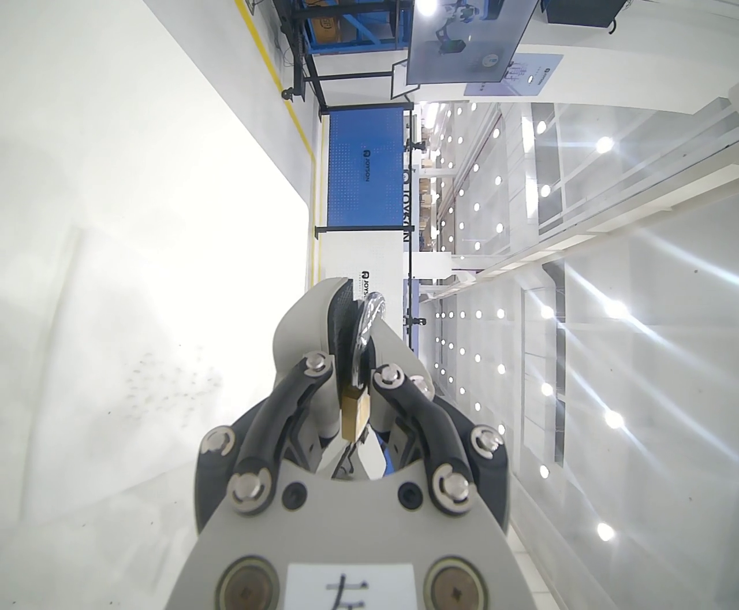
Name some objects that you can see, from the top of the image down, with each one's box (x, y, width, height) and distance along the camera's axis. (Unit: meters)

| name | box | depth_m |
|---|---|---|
| blue metal rack | [299, 0, 113, 55] | 2.161 |
| large display screen | [406, 0, 132, 84] | 1.830 |
| blue partition panel | [327, 107, 77, 119] | 3.206 |
| white partition panel | [320, 231, 88, 105] | 3.227 |

